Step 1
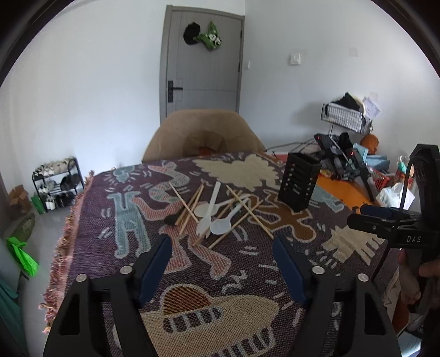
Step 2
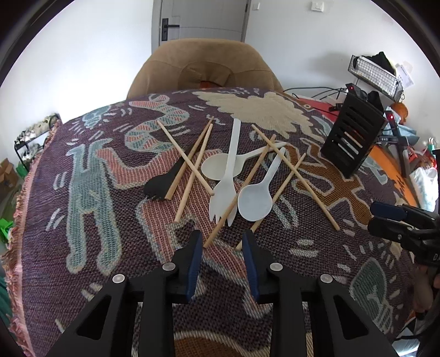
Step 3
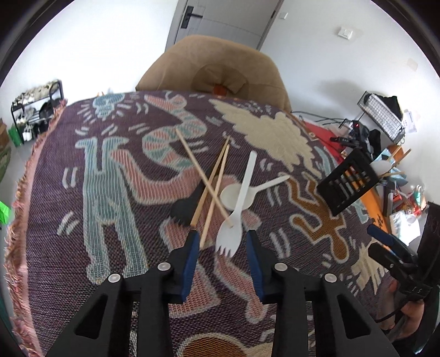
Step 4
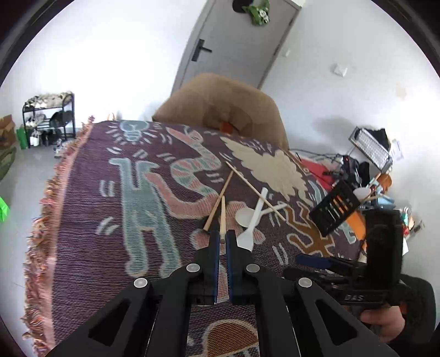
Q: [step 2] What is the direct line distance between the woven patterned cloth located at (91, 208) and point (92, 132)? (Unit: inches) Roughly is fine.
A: 7
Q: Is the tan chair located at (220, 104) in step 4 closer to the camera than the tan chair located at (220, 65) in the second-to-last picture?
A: No.
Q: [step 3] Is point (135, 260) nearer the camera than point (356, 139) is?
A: Yes.
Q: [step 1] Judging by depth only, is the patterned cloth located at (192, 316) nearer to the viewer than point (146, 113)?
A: Yes.
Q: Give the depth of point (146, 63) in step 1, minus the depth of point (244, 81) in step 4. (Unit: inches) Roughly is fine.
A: -12
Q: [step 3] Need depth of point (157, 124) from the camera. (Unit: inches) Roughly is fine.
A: 11
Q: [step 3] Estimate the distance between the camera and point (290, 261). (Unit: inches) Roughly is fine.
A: 8
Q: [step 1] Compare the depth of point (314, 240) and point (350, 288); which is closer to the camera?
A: point (350, 288)
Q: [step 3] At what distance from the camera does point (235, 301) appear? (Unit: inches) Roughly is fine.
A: 6
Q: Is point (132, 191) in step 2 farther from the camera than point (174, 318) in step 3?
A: Yes.
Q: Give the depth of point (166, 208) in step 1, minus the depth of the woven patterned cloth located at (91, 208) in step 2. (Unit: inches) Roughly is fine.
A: 8
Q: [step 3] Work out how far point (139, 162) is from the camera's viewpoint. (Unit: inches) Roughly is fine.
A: 8
